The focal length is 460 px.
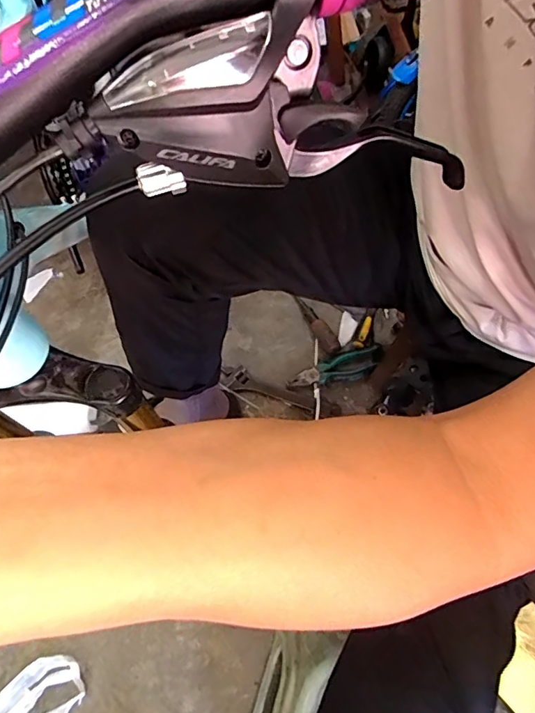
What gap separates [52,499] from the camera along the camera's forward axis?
13.5 centimetres

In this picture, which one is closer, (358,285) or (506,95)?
(506,95)

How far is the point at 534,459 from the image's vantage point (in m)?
0.188

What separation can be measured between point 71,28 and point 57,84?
0.64 inches

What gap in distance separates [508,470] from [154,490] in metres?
0.144

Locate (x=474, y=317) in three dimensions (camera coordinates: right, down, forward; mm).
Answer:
(194, -36, 436)

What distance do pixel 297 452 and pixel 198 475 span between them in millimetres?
42

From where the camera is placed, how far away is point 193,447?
6.74 inches

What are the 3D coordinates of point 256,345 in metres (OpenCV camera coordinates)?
(-0.021, -0.020, 0.913)

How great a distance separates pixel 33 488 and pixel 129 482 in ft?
0.091

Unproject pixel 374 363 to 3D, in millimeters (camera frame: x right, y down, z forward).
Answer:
(202, 13, 874)

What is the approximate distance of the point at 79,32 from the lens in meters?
0.144

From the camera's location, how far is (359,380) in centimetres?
86.6

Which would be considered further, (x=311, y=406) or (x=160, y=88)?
(x=311, y=406)

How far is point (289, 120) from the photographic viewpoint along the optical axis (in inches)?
6.62

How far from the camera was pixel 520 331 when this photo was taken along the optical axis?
41.9 cm

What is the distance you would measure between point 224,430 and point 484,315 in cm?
33.0

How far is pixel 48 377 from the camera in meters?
0.353

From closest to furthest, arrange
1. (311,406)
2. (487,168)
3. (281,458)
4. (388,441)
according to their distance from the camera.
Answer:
(281,458), (388,441), (487,168), (311,406)

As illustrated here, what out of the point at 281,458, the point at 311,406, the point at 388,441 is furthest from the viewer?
the point at 311,406

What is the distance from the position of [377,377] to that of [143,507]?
0.736 meters

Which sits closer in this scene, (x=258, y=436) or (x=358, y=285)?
(x=258, y=436)

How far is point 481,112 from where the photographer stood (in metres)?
0.273
